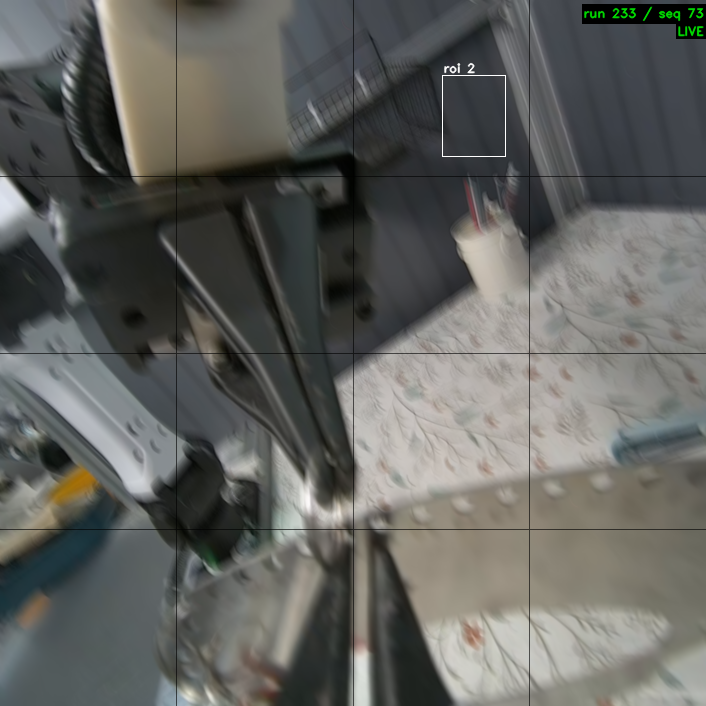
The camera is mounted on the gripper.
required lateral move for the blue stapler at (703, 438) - Right.
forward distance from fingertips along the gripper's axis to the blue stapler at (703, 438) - 6.4 inches.
